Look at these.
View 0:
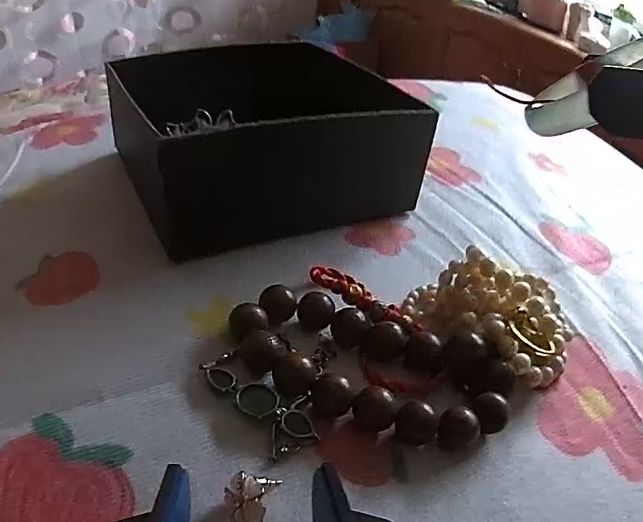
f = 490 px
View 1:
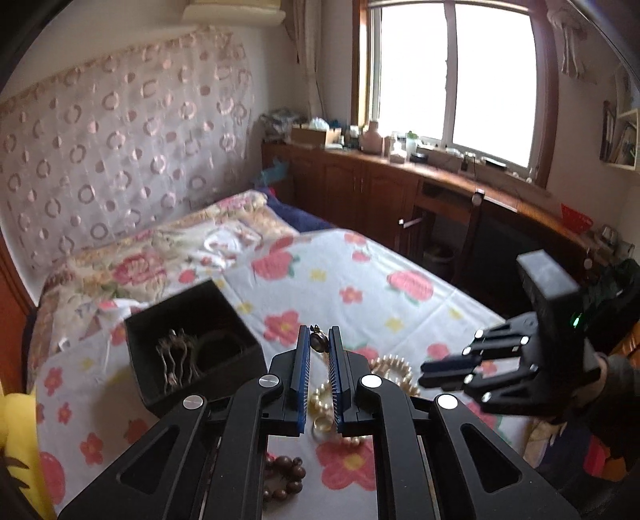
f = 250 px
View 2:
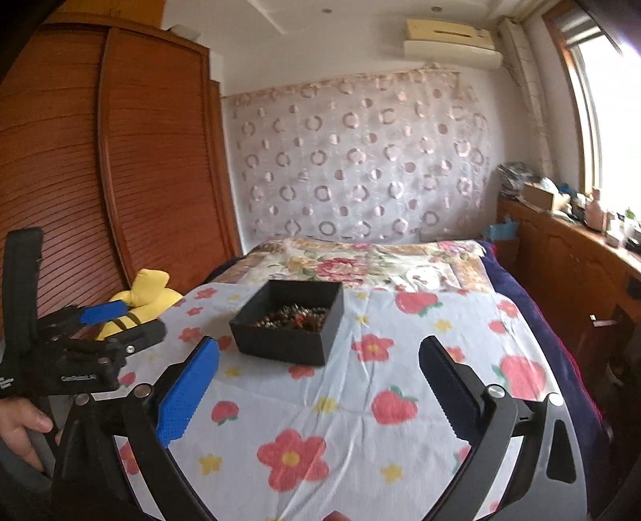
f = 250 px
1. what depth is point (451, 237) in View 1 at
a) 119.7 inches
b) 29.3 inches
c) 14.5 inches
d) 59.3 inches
d
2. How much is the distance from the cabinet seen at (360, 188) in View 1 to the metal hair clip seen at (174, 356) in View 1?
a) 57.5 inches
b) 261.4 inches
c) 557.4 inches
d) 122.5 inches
a
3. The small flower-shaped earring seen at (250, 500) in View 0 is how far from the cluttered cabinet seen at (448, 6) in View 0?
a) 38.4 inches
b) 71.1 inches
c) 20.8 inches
b
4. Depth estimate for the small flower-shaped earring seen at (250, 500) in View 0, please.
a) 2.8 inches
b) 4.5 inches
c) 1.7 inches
b
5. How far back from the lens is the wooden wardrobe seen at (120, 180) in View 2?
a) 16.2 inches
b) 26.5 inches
b
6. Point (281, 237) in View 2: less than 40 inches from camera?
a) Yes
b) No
b
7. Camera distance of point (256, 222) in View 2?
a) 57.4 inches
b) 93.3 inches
b
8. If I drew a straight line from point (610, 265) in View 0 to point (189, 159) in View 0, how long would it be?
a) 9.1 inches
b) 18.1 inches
a
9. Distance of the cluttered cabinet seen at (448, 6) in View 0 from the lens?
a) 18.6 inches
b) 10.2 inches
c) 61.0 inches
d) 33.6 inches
c
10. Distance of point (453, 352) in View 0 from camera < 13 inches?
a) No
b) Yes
b
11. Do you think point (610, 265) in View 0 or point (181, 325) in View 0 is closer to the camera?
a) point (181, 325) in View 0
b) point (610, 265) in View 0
a
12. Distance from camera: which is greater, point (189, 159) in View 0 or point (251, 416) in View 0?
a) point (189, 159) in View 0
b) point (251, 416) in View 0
a
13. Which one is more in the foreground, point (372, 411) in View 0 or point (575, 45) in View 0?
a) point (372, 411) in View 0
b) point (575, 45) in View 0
a
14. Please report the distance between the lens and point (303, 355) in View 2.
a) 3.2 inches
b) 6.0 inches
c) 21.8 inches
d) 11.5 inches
d
